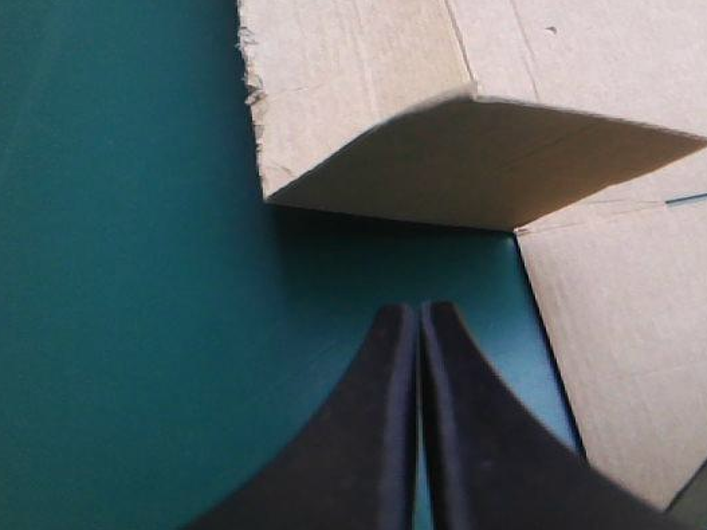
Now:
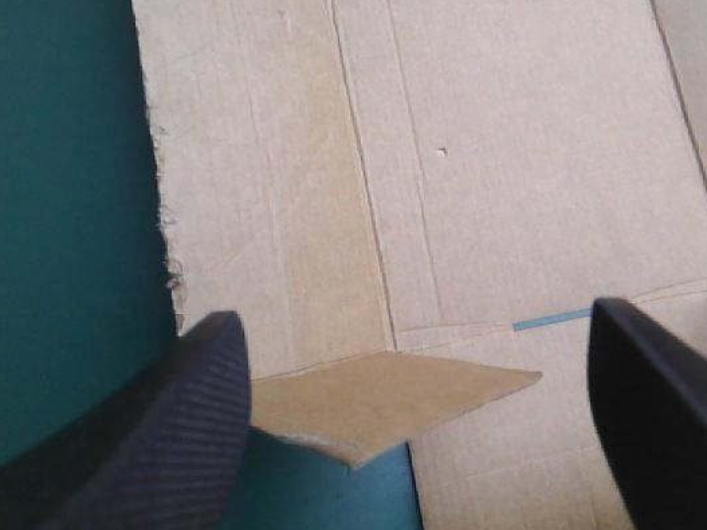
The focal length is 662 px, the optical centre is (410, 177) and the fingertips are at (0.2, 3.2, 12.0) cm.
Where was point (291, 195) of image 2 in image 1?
[383, 48]
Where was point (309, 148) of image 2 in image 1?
[401, 14]
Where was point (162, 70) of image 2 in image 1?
out of view
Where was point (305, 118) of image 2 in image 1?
out of view
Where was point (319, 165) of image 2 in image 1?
[413, 32]
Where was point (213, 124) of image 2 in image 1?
out of view
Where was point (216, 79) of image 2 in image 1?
out of view
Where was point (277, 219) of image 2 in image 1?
[368, 64]
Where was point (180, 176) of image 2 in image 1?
[262, 6]
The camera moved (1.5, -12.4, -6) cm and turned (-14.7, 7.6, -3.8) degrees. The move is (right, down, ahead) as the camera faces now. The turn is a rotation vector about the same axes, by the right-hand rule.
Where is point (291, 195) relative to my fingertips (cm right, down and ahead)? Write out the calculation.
In image 1: (383, 48)
Lens distortion: small
With the camera's turn undone = (383, 48) rotated by (14.7, -7.6, 3.8) degrees = (303, -150)
Parallax in y = -150 - 195 = -345 px
Pixels from centre = -150 - 177 = -327 px
Depth = (focal length × move down - pixels from centre × move ahead) / parallax = (662 × (-12.4) - (-327) × (-6)) / (-345) = (-8208.8 - 1962) / (-345) = -10170.8 / (-345) = 29.5 cm
Right of the camera = (x - centre x) × depth / focal length = (291 - 410) × 29.5 / 662 = -5.3 cm
Down from the camera = (y - centre y) × depth / focal length = (195 - 177) × 29.5 / 662 = 0.8 cm
Offset = (right, down, depth) - fingertips = (-5.3, 0.8, 29.5) - (0.2, 3.2, 12.0) = (-5.5, -2.4, 17.5) cm
If I closed now, would that point be between the fingertips? no
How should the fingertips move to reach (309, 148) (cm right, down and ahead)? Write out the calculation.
In image 1: (401, 14)
Lens distortion: small
With the camera's turn undone = (401, 14) rotated by (14.7, -7.6, 3.8) degrees = (325, -189)
Parallax in y = -189 - 148 = -337 px
Pixels from centre = -189 - 177 = -366 px
Depth = (focal length × move down - pixels from centre × move ahead) / parallax = (662 × (-12.4) - (-366) × (-6)) / (-337) = (-8208.8 - 2196) / (-337) = -10404.8 / (-337) = 30.9 cm
Right of the camera = (x - centre x) × depth / focal length = (309 - 410) × 30.9 / 662 = -4.7 cm
Down from the camera = (y - centre y) × depth / focal length = (148 - 177) × 30.9 / 662 = -1.4 cm
Offset = (right, down, depth) - fingertips = (-4.7, -1.4, 30.9) - (0.2, 3.2, 12.0) = (-4.9, -4.6, 18.9) cm
If I closed now, would that point be between the fingertips? no
